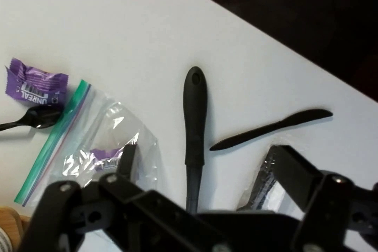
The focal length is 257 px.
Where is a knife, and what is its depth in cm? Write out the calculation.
Position in the image: (274, 127)
Opposite edges: (213, 145), (327, 110)
Size in the image = sqrt((327 - 213)**2 + (145 - 110)**2) = 119 px
Physical size ~ 14.9 cm
Distance = focal length * physical size / size in the image = 257 * 14.9 / 119 = 32.2 cm
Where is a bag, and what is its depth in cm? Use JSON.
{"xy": [112, 129], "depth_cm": 32.7}
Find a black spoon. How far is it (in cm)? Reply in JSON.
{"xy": [195, 136], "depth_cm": 30.4}
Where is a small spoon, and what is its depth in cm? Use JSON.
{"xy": [23, 121], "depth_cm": 31.7}
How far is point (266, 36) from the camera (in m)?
0.309
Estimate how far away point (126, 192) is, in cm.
10.5
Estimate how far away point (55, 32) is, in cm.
30.5
